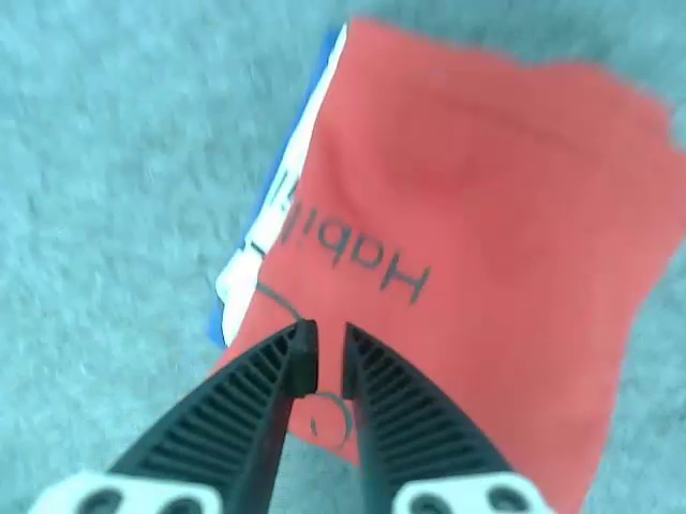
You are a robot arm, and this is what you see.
Input: Please tell me the depth of the spot at pixel (310,57) as seen from the camera.
Output: approximately 0.261 m
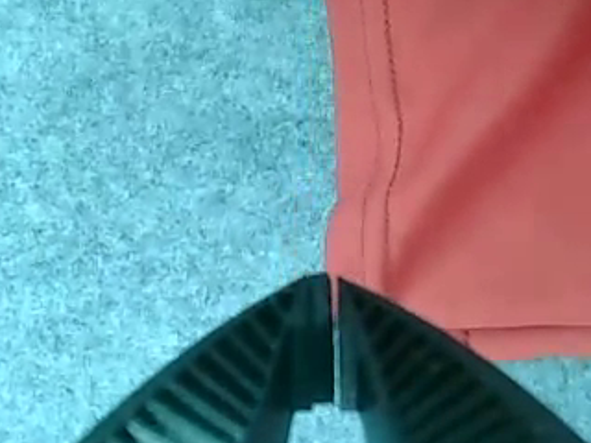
Input: Please tell me the depth of the spot at pixel (130,71) as seen from the camera.
Output: approximately 0.242 m
